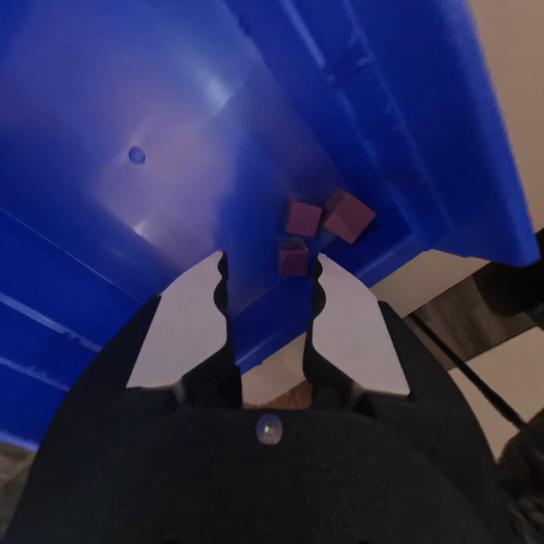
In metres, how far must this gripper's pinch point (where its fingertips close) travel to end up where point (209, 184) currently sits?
0.064

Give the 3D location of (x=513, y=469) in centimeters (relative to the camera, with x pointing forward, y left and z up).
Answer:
(20.1, -21.3, -17.4)

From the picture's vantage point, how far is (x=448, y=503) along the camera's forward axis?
1.59 inches

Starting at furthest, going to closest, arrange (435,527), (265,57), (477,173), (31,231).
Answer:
(31,231) > (265,57) > (477,173) > (435,527)

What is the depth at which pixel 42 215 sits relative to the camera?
0.153 meters

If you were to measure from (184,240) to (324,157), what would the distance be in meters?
0.114

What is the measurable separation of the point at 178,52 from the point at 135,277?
146 mm

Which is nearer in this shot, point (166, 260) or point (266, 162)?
point (266, 162)

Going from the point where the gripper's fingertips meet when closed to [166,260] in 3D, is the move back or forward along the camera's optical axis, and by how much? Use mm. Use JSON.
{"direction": "forward", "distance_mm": 31}

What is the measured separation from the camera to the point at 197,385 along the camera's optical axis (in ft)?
0.214

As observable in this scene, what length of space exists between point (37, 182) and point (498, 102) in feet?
0.977

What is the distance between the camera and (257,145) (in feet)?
0.473

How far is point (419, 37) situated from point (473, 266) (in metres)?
0.212

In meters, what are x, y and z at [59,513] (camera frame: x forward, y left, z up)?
(0.038, 0.036, -0.041)

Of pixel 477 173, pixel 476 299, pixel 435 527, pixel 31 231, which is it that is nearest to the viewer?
pixel 435 527

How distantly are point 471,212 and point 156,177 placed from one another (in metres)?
0.166

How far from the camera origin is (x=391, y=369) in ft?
0.218

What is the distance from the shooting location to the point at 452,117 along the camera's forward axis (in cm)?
6.4

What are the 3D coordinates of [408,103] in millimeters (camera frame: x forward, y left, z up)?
(71, -43, 53)

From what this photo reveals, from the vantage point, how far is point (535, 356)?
1.301m

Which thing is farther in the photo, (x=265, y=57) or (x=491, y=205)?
(x=265, y=57)

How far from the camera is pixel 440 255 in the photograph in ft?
0.641

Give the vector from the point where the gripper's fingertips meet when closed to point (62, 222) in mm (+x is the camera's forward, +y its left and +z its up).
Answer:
(12, 142, 24)

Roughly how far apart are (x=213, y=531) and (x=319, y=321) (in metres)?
0.057

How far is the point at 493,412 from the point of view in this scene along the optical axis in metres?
1.227

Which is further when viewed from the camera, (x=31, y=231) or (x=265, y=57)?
(x=31, y=231)

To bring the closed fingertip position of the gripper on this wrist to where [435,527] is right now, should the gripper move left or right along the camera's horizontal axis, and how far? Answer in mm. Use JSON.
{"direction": "right", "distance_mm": 28}
